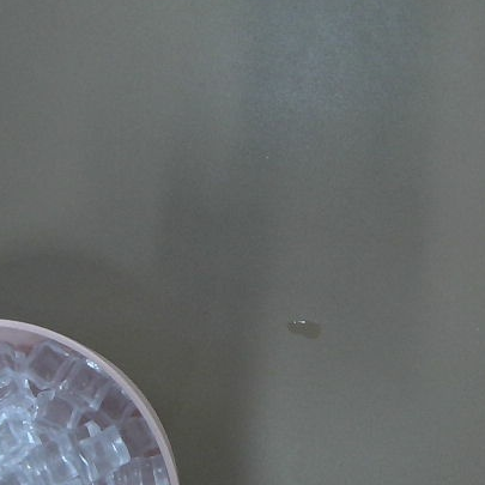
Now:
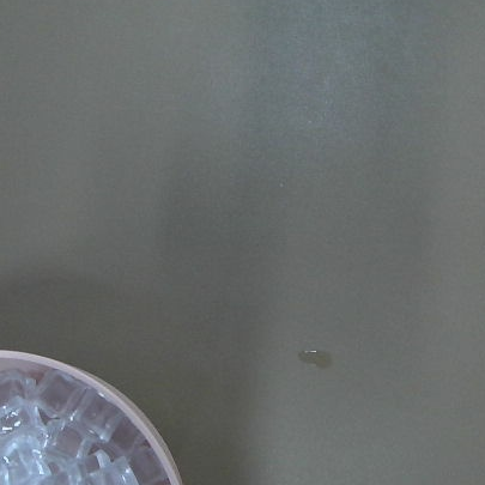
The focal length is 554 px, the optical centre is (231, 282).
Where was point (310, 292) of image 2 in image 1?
[299, 264]
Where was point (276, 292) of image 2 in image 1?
[264, 265]
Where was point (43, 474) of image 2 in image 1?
[33, 443]
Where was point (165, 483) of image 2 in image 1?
[156, 453]
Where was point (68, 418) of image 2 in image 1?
[58, 388]
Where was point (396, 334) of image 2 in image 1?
[385, 304]
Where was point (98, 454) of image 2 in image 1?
[89, 425]
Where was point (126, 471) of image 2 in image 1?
[116, 440]
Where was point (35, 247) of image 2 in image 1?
[24, 224]
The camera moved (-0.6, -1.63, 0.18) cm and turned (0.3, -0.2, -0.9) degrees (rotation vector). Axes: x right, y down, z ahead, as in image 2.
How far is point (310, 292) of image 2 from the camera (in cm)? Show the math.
Same point in image 1: (299, 264)
Lens distortion: small
With the camera's turn undone = (299, 264) rotated by (-0.3, 0.2, 0.9) degrees = (301, 268)
Parallax in y = 268 - 292 = -24 px
Pixels from centre = 268 - 282 = -14 px
Depth = (focal length * move down - pixels from centre * move ahead) / parallax = (554 * (-1.63) - (-14) * 0.18) / (-24) = (-903.02 - (-2.52)) / (-24) = -900.5 / (-24) = 37.5 cm
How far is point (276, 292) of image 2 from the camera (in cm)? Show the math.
Same point in image 1: (264, 265)
Lens distortion: small
With the camera's turn undone = (264, 265) rotated by (-0.3, 0.2, 0.9) degrees = (266, 268)
Parallax in y = 268 - 292 = -24 px
Pixels from centre = 268 - 282 = -14 px
Depth = (focal length * move down - pixels from centre * move ahead) / parallax = (554 * (-1.63) - (-14) * 0.18) / (-24) = (-903.02 - (-2.52)) / (-24) = -900.5 / (-24) = 37.5 cm
